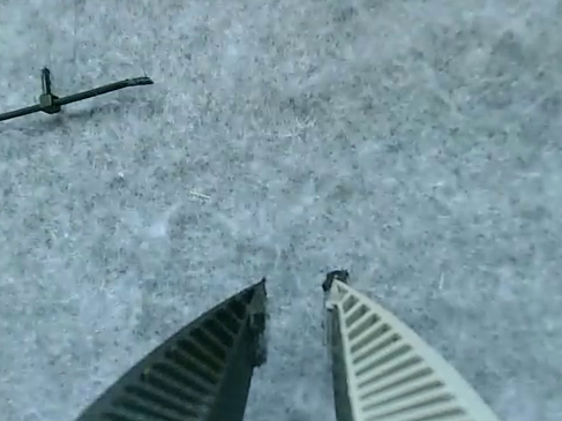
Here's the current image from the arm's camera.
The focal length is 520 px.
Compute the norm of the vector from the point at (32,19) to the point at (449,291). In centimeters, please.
~14.6 cm
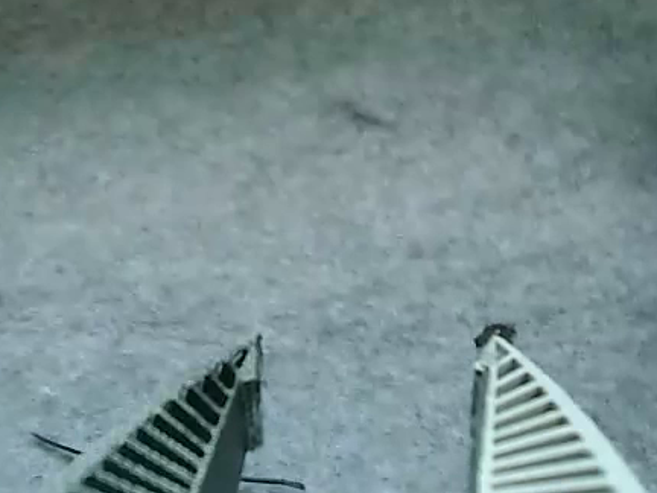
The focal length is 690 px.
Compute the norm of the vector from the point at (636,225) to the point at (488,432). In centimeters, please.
~18.0 cm
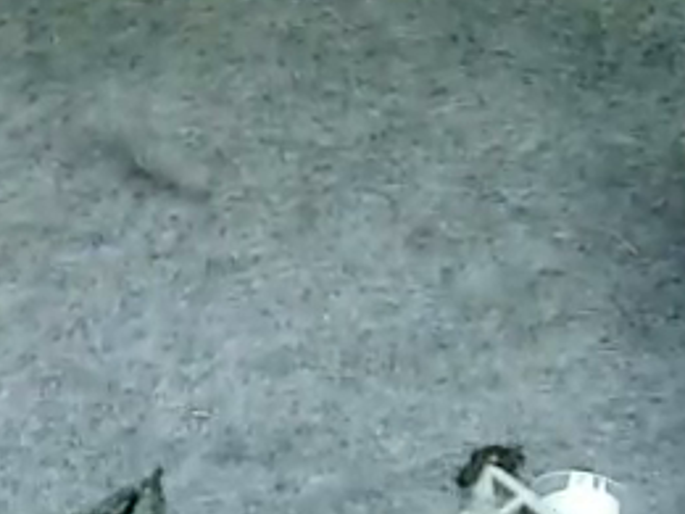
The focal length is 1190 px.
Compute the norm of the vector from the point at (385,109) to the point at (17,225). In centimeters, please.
~9.1 cm
